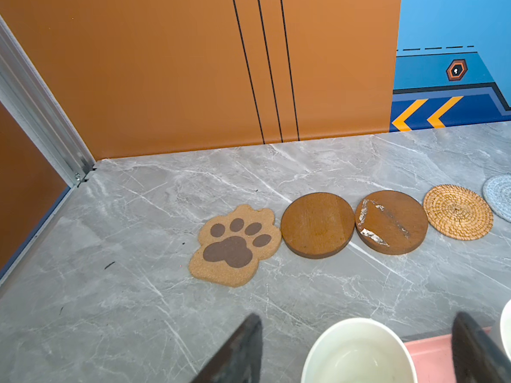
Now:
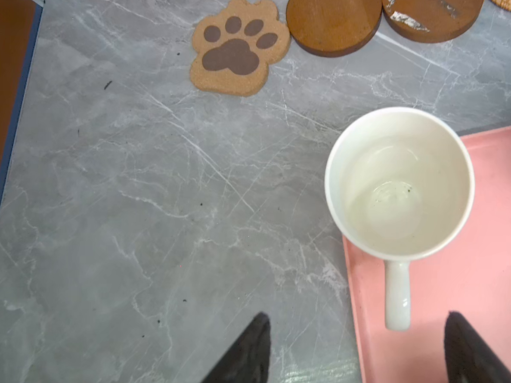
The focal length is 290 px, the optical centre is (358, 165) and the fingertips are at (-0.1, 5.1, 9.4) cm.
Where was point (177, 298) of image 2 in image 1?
out of view
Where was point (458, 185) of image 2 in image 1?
out of view
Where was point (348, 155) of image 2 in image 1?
[321, 357]
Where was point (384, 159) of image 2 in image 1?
[350, 361]
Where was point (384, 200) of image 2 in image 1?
out of view
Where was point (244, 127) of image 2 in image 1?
[226, 317]
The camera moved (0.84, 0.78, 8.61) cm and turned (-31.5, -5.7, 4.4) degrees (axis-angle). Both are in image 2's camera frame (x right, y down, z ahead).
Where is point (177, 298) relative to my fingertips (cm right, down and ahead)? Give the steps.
Same point in image 1: out of view, so can't triangulate
Estimated depth ≈ 25.7 cm
Right of the camera ≈ -16.0 cm
Down from the camera ≈ 11.1 cm
From the fingertips = (right, down, depth) - fingertips = (-16.0, 11.1, 25.7) - (-0.1, 5.1, 9.4) = (-15.9, 6.0, 16.3) cm
If I closed now, would that point be between the fingertips? no
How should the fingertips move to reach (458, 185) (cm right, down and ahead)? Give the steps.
Same point in image 1: out of view, so can't triangulate
Estimated depth ≈ 17.1 cm
Right of the camera = (x - centre x) × depth / focal length = (458 - 358) × 17.1 / 290 = 5.9 cm
Down from the camera = (y - centre y) × depth / focal length = (185 - 165) × 17.1 / 290 = 1.2 cm
From the fingertips = (right, down, depth) - fingertips = (5.9, 1.2, 17.1) - (-0.1, 5.1, 9.4) = (6.0, -3.9, 7.7) cm
If I closed now, would that point be between the fingertips? no
